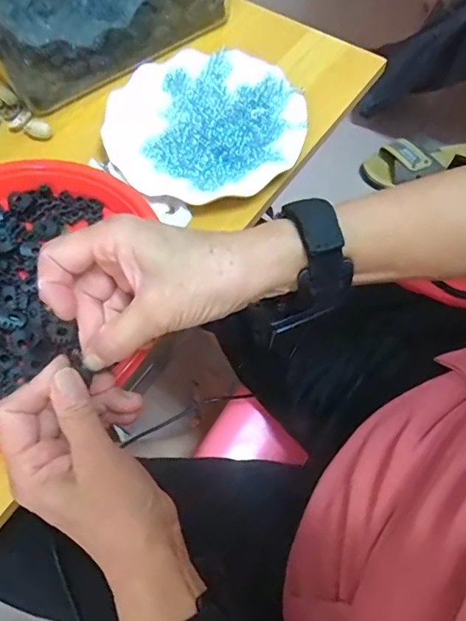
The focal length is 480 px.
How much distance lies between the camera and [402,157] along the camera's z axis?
1.050 m

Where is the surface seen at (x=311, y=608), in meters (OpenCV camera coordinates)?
(0.053, 0.200, 0.319)

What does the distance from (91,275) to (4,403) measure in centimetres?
8.6

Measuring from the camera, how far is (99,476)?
0.805 ft

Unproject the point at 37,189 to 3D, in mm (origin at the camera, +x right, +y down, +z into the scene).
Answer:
(-173, -107, 422)

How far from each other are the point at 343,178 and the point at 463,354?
0.849 metres

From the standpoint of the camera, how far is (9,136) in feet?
1.555

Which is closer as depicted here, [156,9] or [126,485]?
[126,485]

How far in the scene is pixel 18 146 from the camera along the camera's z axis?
482mm

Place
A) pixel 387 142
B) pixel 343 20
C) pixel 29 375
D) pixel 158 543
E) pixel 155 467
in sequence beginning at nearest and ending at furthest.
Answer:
pixel 158 543 < pixel 29 375 < pixel 155 467 < pixel 387 142 < pixel 343 20

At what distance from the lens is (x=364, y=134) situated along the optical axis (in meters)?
1.092

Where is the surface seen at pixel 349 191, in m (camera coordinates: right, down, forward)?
(0.276, -0.283, 1.132)

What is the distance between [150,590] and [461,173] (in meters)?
0.291

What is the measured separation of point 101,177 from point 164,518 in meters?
0.283

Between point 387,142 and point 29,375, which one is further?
point 387,142

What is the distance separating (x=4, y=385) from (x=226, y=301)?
19.3 cm

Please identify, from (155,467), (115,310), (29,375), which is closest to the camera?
(115,310)

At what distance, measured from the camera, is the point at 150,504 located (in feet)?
0.846

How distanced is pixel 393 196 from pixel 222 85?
0.267m

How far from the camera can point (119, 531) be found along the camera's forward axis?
24.2 cm

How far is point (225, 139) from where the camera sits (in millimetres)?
435

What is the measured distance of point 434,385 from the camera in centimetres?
34.3
